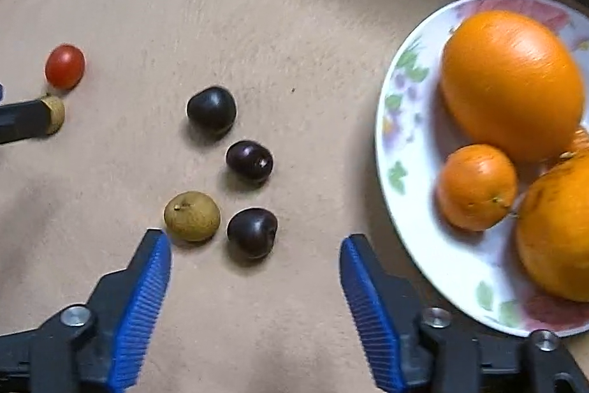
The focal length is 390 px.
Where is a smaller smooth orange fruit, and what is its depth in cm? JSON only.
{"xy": [477, 183], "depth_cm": 14.1}
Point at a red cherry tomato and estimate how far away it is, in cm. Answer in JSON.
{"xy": [65, 65], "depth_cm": 25.5}
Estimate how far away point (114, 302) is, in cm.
8.1
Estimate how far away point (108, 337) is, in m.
0.071
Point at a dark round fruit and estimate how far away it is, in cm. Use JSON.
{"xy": [254, 226], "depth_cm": 17.8}
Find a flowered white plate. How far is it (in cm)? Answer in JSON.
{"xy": [477, 269], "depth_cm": 14.4}
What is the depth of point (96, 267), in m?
0.205
